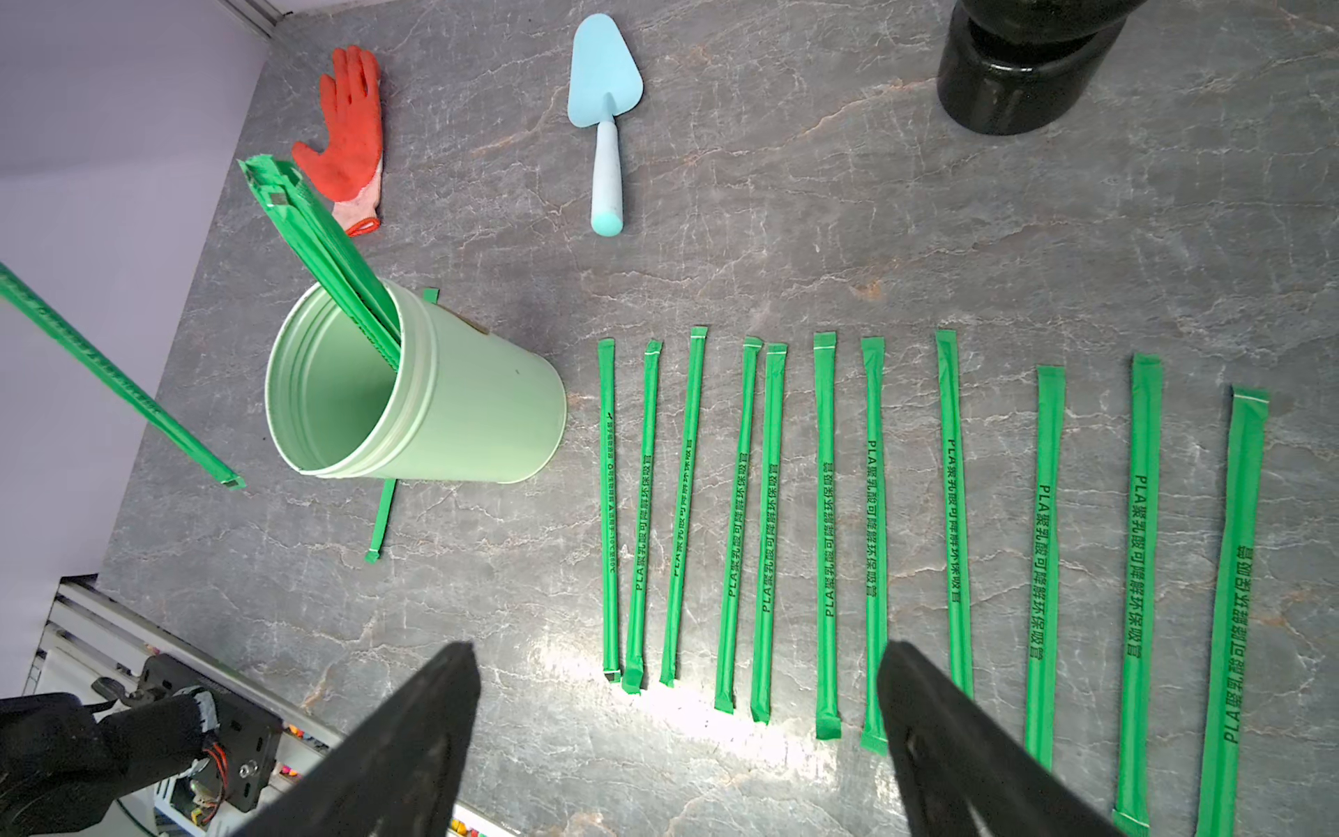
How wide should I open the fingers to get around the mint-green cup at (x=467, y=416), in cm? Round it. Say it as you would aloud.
Ten centimetres
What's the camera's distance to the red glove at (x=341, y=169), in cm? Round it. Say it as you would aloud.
Fifty-two centimetres
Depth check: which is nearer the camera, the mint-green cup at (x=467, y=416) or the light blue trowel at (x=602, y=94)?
The mint-green cup
